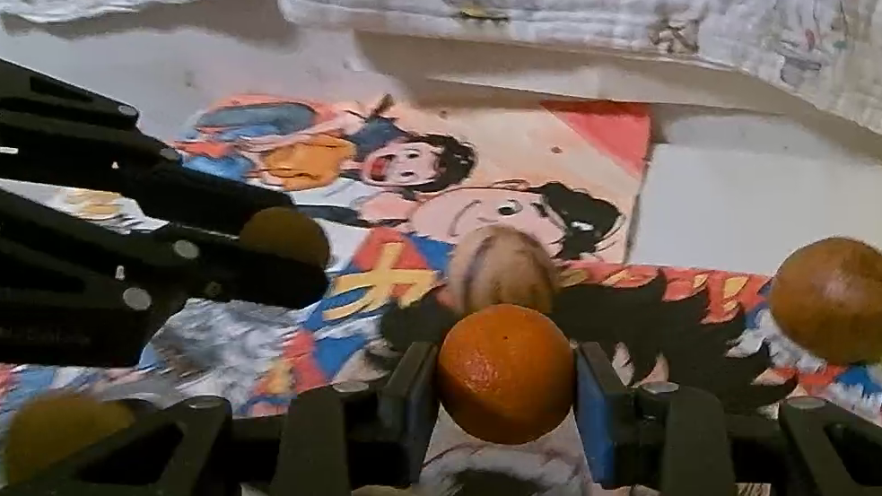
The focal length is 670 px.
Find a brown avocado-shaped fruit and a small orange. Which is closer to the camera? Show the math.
Brown avocado-shaped fruit: pixel (839, 295), depth ≈ 24.1 cm
Small orange: pixel (505, 364), depth ≈ 13.3 cm
Depths: 13.3 < 24.1
Closer: small orange
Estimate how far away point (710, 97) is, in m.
0.43
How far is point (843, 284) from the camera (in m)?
0.24
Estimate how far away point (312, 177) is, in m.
0.44
